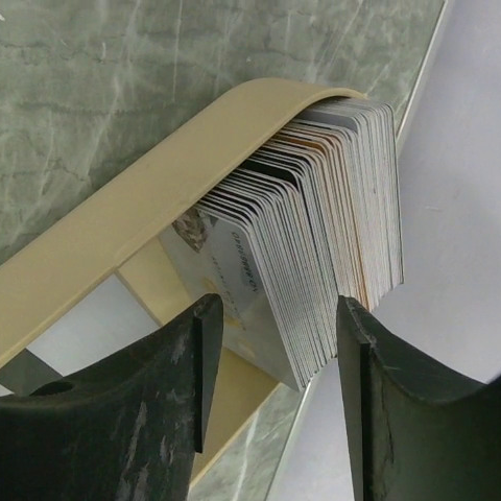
Question: In image coordinates, is the end effector's position right of the credit cards at x=315, y=252? Return a boolean.
Answer: false

Question: To bring the tan tray at x=96, y=235 to the credit cards at x=315, y=252, should the robot move it toward the left or the right side of the image?
Answer: right

